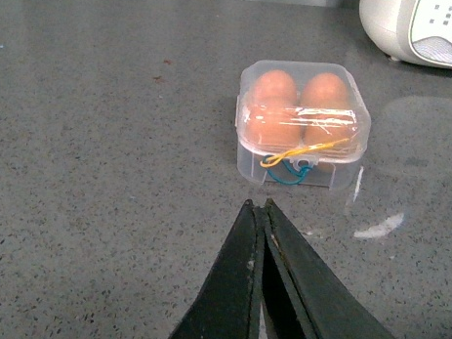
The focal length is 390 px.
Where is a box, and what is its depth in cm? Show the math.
Location: (302, 113)
Opposite edges: (235, 120), (369, 128)
Span in pixels = sqrt((369 - 235)^2 + (128 - 120)^2) = 134 px
Physical span: about 9.9 cm
Distance = focal length * physical span / span in pixels = 390 * 9.9 / 134 = 28.8 cm
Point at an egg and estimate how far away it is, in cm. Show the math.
Location: (275, 84)
Opposite edges: (253, 85), (296, 86)
Span in pixels = sqrt((296 - 253)^2 + (86 - 85)^2) = 43 px
Physical span: about 3.6 cm
Distance = focal length * physical span / span in pixels = 390 * 3.6 / 43 = 32.7 cm
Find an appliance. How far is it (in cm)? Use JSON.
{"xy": [445, 3], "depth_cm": 43.0}
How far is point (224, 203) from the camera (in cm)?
28.8
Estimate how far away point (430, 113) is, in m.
0.413
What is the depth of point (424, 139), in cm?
37.2
